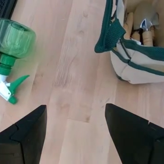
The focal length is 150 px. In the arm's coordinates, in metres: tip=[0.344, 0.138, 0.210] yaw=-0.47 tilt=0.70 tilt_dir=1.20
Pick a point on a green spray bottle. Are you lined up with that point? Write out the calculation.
Green spray bottle: pixel (11, 50)
Spot straight below the gripper: (74, 126)
Offset right in the picture ≈ -0.128 m
Offset up in the picture ≈ 0.149 m
Picture right, in the arm's axes = (cos(yaw), sin(yaw)) = (cos(-0.47), sin(-0.47)) = (0.892, -0.453)
Picture up, in the arm's axes = (-sin(yaw), cos(yaw)) = (0.453, 0.892)
Move = offset right × picture right + offset up × picture up = -0.128 × (0.892, -0.453) + 0.149 × (0.453, 0.892) = (-0.047, 0.191) m
Goal = tip + move = (0.344, 0.138) + (-0.047, 0.191) = (0.297, 0.329) m
Distance to move = √((-0.047)² + 0.191²) = 0.197 m
Lined up (within 0.02 m)? 0.197 ≥ 0.02, so no
